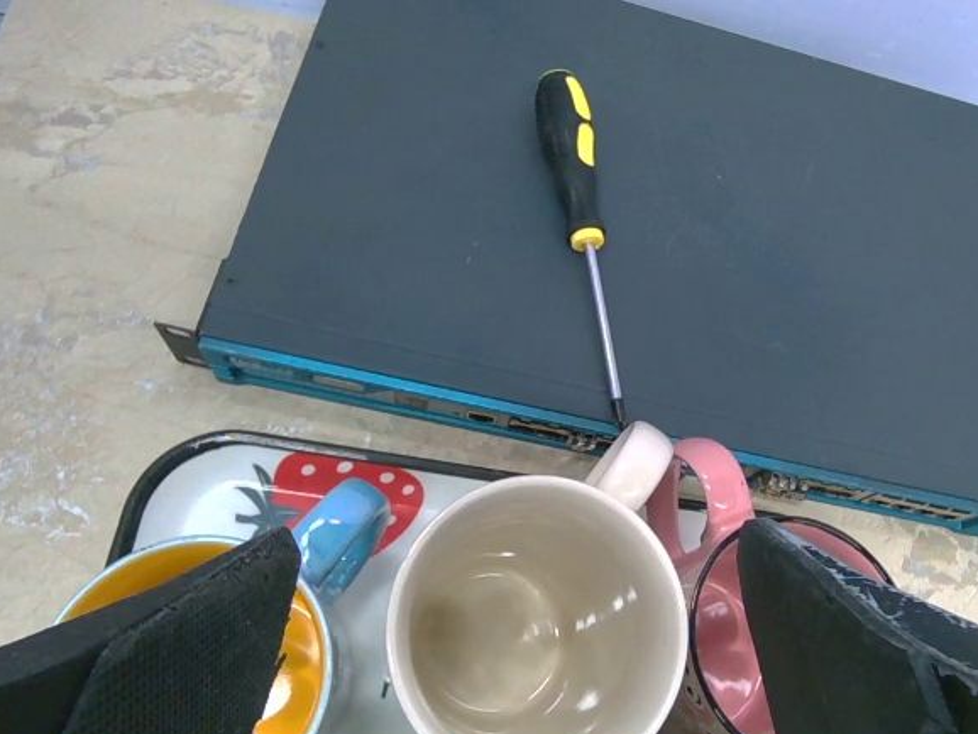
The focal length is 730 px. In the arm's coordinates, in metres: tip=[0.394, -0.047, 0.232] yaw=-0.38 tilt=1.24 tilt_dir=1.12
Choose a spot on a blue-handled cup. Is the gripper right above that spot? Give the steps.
Blue-handled cup: at (337, 533)
Where the gripper would land: (453, 640)
Error right in the image ≈ -0.048 m
Error up in the image ≈ 0.026 m
Image right, in the arm's axes = (cos(yaw), sin(yaw)) = (cos(-0.38), sin(-0.38)) = (0.929, -0.371)
Image up, in the arm's axes = (-sin(yaw), cos(yaw)) = (0.371, 0.929)
Move = error right × image right + error up × image up = -0.048 × (0.929, -0.371) + 0.026 × (0.371, 0.929) = (-0.035, 0.042) m
Target = tip + move = (0.394, -0.047) + (-0.035, 0.042) = (0.359, -0.005) m
Length of the move = √((-0.035)² + 0.042²) = 0.055 m
Lined up (within 0.02 m)? 0.055 ≥ 0.02, so no
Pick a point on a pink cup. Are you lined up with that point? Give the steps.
Pink cup: at (721, 726)
Where the gripper would land: (453, 640)
Error right in the image ≈ 0.079 m
Error up in the image ≈ -0.036 m
Image right, in the arm's axes = (cos(yaw), sin(yaw)) = (cos(-0.38), sin(-0.38)) = (0.929, -0.371)
Image up, in the arm's axes = (-sin(yaw), cos(yaw)) = (0.371, 0.929)
Move = error right × image right + error up × image up = 0.079 × (0.929, -0.371) + (-0.036) × (0.371, 0.929) = (0.060, -0.063) m
Target = tip + move = (0.394, -0.047) + (0.060, -0.063) = (0.454, -0.110) m
Length of the move = √(0.060² + (-0.063)²) = 0.087 m
Lined up (within 0.02 m)? 0.087 ≥ 0.02, so no
